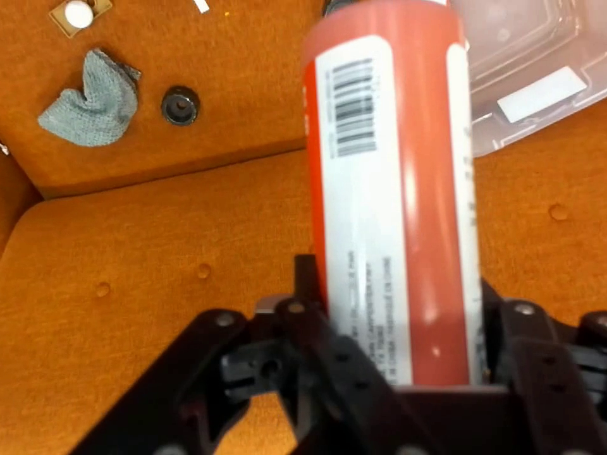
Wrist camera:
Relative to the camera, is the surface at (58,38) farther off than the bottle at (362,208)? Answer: yes
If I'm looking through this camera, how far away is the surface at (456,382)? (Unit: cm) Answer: 12.4 cm
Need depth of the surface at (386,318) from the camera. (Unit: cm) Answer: 12.3 cm
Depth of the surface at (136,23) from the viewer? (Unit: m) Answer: 0.716 m
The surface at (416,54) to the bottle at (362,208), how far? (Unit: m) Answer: 0.043 m
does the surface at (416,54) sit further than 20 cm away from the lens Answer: no
